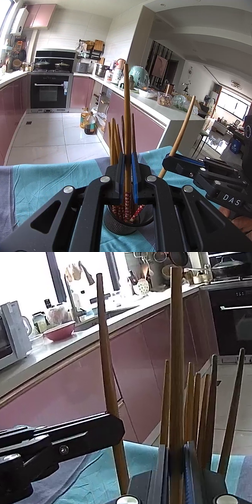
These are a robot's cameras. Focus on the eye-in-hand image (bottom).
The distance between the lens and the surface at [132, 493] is 9 cm.
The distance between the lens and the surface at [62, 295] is 187 cm.
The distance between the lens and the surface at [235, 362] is 234 cm.
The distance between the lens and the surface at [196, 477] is 9 cm.
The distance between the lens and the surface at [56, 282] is 182 cm.
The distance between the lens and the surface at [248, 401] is 174 cm.
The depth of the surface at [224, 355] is 237 cm.
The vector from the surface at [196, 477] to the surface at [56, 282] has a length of 196 cm.
